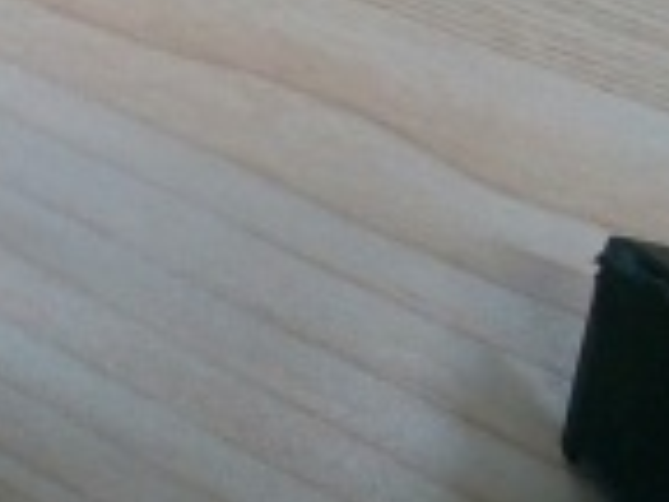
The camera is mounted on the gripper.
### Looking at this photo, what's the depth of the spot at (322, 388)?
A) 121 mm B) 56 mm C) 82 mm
A) 121 mm

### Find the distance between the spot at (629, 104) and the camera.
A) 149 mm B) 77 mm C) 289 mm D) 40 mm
A) 149 mm

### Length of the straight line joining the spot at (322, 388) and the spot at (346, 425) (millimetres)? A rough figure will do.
5 mm

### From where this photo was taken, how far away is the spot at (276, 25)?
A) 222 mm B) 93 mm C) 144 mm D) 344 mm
C) 144 mm

